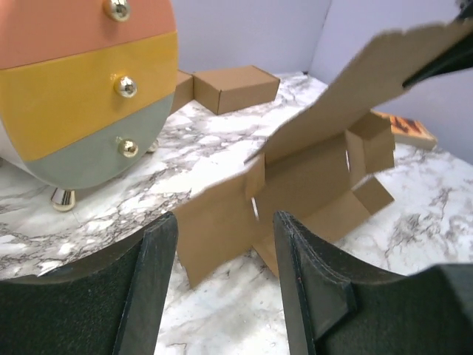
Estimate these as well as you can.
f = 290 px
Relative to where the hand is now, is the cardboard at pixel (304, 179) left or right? right
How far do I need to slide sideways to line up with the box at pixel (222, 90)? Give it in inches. 0.8 inches to the left
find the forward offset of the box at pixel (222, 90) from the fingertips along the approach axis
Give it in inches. 16.0 inches
